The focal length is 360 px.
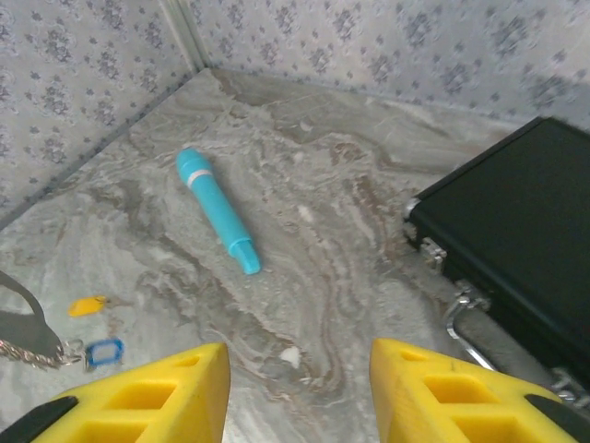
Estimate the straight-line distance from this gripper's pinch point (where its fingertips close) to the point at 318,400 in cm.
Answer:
25.7

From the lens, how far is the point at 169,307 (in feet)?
1.352

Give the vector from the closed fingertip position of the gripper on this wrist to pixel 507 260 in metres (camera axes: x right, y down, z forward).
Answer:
(0.173, -0.003, 0.201)

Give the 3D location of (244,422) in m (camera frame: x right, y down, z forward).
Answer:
(-0.046, 0.179, 0.319)

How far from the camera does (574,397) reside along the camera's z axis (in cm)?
25.8

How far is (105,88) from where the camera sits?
0.669m

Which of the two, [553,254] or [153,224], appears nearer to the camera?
[553,254]

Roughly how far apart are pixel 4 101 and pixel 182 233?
0.370 m

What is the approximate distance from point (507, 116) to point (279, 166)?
327mm

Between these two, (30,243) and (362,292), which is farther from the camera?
(30,243)

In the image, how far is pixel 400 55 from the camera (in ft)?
1.754

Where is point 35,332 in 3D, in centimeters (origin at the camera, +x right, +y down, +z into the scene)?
(-31.3, 13.3, 42.8)

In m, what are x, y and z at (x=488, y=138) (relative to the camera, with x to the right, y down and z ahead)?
(0.254, -0.110, 0.474)

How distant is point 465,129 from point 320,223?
0.246 metres

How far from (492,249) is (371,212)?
157mm

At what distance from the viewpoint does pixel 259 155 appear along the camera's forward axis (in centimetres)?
55.2

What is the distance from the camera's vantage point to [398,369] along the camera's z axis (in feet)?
0.238

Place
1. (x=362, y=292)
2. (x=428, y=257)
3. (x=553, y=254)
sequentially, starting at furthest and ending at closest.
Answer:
(x=362, y=292) → (x=428, y=257) → (x=553, y=254)

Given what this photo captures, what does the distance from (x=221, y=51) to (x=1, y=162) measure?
45.2 centimetres

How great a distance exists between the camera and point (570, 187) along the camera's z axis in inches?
12.76

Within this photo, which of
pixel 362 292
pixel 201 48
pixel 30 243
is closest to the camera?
pixel 362 292

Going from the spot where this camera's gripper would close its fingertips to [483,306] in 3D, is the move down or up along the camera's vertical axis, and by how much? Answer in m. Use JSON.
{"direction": "down", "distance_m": 0.038}

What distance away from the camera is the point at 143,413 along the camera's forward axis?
0.197 feet

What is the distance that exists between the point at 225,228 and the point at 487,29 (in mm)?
408

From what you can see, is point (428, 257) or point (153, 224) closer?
point (428, 257)

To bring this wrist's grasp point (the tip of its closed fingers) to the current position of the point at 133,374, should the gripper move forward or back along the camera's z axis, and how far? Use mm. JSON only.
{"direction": "back", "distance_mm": 20}

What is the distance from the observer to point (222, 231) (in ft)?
1.419
